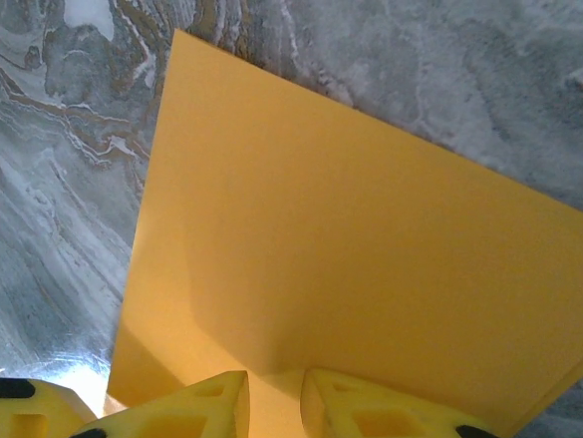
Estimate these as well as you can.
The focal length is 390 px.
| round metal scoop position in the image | no round metal scoop visible |
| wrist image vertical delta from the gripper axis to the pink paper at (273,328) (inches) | no pink paper in this image |
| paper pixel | (356,248) |
